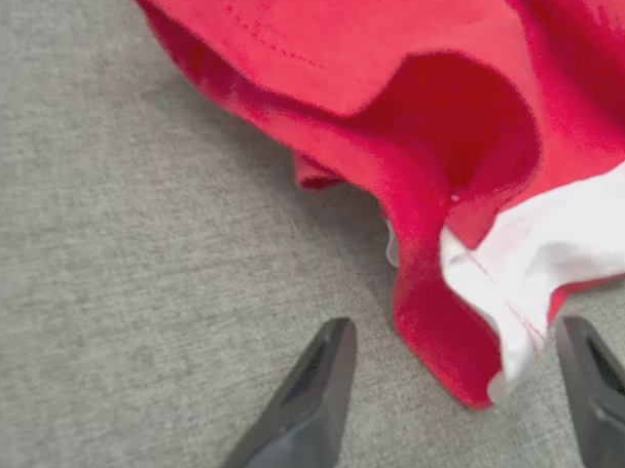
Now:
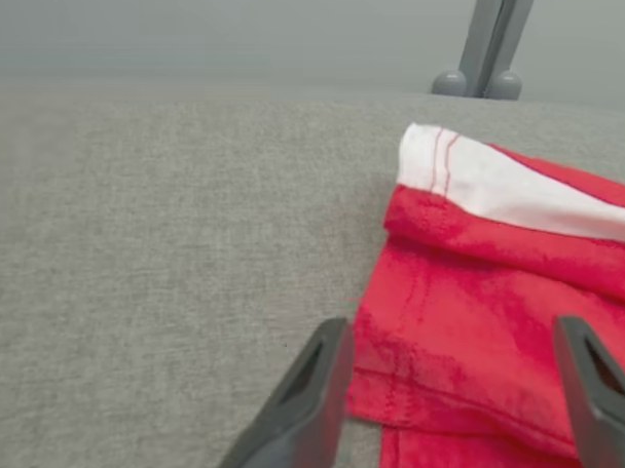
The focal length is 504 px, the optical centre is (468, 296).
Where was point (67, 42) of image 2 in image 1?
out of view
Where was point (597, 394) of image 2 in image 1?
on the gripper
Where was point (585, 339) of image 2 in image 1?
on the gripper
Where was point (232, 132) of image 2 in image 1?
out of view
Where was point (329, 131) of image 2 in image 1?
out of view
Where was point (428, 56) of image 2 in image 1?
out of view
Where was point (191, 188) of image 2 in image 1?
out of view
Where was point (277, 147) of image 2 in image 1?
out of view
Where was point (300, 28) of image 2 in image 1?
out of view
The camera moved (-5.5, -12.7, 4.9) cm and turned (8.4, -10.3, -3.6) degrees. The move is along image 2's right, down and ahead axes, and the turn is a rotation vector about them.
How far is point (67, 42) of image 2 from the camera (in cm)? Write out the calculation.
Match in image 1: out of view, so can't triangulate
Depth ≈ 43.1 cm
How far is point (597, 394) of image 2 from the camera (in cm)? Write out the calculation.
Match in image 1: it moves with the camera, so can't triangulate
Depth ≈ 8.3 cm
